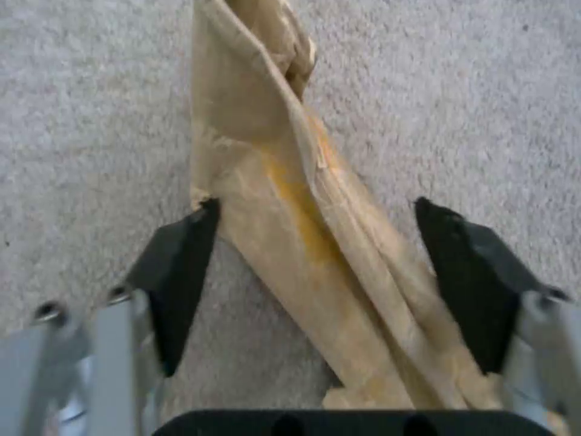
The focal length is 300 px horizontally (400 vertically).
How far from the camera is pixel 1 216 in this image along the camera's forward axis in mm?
104

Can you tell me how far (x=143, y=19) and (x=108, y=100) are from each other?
32mm

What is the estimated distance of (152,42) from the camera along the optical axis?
0.128 m

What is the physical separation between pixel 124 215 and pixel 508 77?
0.216 metres

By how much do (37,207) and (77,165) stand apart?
1.7 cm

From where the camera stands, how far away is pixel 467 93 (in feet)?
0.550

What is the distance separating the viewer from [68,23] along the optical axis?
12.0cm

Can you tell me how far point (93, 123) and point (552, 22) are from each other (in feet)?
0.892

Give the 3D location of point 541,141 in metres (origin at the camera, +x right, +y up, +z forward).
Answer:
(0.149, 0.035, 0.175)

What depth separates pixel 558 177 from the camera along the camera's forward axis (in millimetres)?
174

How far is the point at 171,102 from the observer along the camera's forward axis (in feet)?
0.422

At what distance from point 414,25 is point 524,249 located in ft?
0.361

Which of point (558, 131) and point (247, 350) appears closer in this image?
point (247, 350)

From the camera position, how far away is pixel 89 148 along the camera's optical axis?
11.7 centimetres

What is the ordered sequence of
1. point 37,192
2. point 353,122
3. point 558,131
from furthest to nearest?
1. point 558,131
2. point 353,122
3. point 37,192

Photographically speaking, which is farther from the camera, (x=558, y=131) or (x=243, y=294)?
(x=558, y=131)

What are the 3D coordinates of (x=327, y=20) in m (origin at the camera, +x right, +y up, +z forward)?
(0.019, 0.079, 0.155)

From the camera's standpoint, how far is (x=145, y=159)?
12.7cm

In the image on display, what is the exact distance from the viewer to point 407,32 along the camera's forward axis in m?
0.165

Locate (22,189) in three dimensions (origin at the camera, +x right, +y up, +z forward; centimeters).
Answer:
(-9.8, 0.8, 10.7)

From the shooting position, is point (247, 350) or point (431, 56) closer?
point (247, 350)

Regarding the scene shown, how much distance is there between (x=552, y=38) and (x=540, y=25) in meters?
0.010

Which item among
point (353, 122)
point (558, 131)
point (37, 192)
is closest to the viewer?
point (37, 192)
